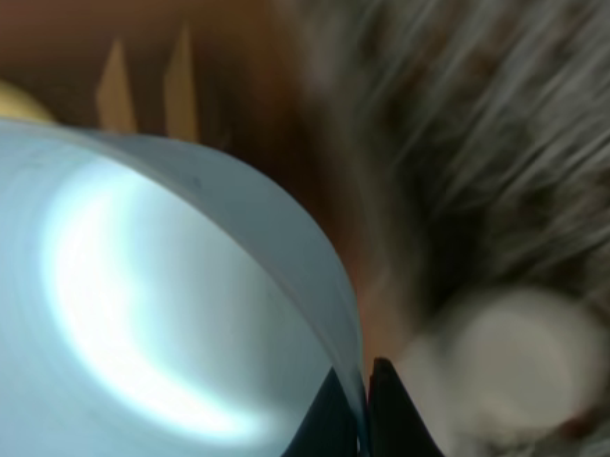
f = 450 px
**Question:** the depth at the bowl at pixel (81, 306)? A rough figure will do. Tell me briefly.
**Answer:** It's 148 millimeters away.

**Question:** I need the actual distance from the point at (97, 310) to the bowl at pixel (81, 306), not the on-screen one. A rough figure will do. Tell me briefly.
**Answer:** 5 millimeters

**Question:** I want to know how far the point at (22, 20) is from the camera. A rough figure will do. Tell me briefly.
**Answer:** Maybe 377 millimeters.

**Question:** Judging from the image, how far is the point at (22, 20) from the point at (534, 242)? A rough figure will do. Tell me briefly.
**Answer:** roughly 423 millimeters

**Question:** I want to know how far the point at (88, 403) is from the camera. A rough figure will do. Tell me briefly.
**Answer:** It's roughly 144 millimeters from the lens.

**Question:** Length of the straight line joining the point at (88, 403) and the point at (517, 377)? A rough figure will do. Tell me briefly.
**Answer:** 246 millimeters or so.

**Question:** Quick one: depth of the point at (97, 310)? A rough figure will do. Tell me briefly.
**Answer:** I'd say 148 millimeters.

